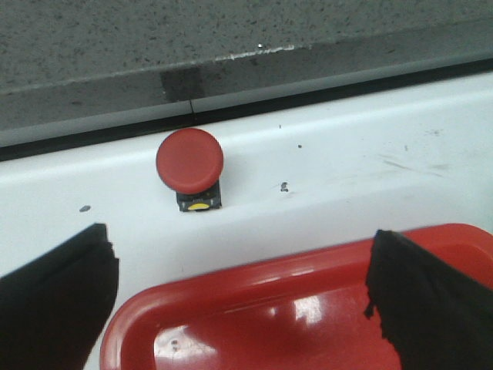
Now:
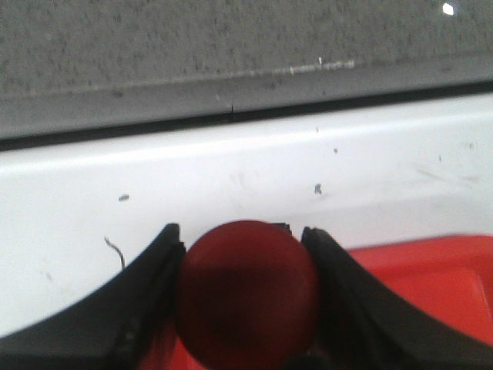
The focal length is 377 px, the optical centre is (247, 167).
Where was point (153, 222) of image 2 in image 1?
[114, 229]
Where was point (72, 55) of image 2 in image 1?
[13, 56]
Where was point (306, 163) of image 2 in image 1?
[270, 160]
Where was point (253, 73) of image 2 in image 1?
[193, 63]
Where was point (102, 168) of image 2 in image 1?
[63, 178]
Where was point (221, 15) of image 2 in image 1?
[161, 10]
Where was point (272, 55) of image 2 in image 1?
[212, 44]
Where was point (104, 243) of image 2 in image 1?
hidden
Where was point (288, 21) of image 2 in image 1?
[227, 11]
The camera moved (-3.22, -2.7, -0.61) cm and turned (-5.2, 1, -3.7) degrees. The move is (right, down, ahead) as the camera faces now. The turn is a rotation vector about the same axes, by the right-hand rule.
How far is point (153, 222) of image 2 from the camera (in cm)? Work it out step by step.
Match in image 1: (114, 229)
Lens distortion: small
With the camera's turn undone = (114, 229) rotated by (5.2, -1, 3.7) degrees = (105, 186)
Parallax in x = 105 - 153 = -48 px
Pixels from centre = 105 - 247 = -142 px
Depth = (focal length · move right - pixels from centre · move ahead) / parallax = (377 · (-3.22) - (-142) · (-0.61)) / (-48) = (-1213.94 - 86.62) / (-48) = -1300.56 / (-48) = 27.1 cm
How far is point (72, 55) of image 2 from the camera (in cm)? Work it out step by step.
Match in image 1: (13, 56)
Lens distortion: small
With the camera's turn undone = (13, 56) rotated by (5.2, -1, 3.7) degrees = (5, 0)
Parallax in x = 5 - 72 = -67 px
Pixels from centre = 5 - 247 = -242 px
Depth = (focal length · move right - pixels from centre · move ahead) / parallax = (377 · (-3.22) - (-242) · (-0.61)) / (-67) = (-1213.94 - 147.62) / (-67) = -1361.56 / (-67) = 20.3 cm
